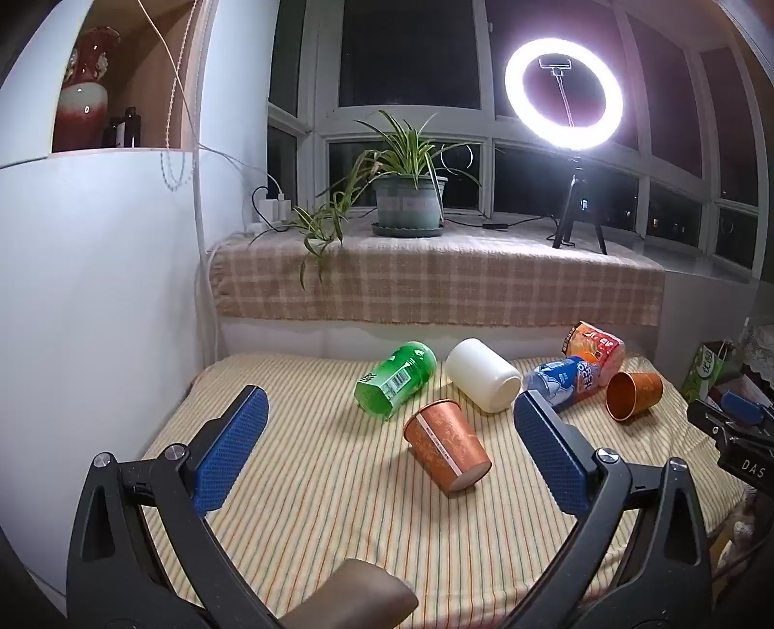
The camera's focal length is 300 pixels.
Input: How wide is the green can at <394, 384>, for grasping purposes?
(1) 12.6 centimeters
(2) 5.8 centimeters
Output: 2
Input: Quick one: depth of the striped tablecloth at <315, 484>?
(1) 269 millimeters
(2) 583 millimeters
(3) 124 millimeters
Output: 1
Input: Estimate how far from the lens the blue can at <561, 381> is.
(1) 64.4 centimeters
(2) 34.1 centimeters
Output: 2
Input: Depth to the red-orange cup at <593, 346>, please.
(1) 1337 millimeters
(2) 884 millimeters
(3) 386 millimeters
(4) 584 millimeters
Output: 3
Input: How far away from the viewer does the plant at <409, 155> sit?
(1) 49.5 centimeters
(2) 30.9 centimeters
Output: 1
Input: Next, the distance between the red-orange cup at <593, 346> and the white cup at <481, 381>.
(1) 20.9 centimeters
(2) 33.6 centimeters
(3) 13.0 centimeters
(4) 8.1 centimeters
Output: 1
